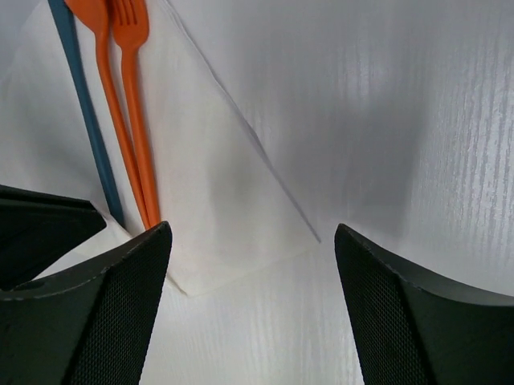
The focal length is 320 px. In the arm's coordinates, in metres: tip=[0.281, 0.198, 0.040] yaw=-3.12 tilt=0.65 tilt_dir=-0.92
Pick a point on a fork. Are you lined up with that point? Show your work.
Fork: at (132, 96)
Where the gripper would land if lowered vertically: (273, 209)
Offset right in the image: about -0.081 m
Offset up in the image: about 0.057 m
Image right, in the arm's axes = (cos(yaw), sin(yaw)) = (cos(-3.12), sin(-3.12)) = (-1.000, -0.022)
Image up, in the arm's axes = (-sin(yaw), cos(yaw)) = (0.022, -1.000)
Move = offset right * image right + offset up * image up = -0.081 * (-1.000, -0.022) + 0.057 * (0.022, -1.000) = (0.082, -0.055) m
Goal = tip + move = (0.281, 0.198) + (0.082, -0.055) = (0.363, 0.143) m
Distance to move = sqrt(0.082^2 + (-0.055)^2) = 0.099 m
Lined up (within 0.02 m)? 0.099 >= 0.02, so no
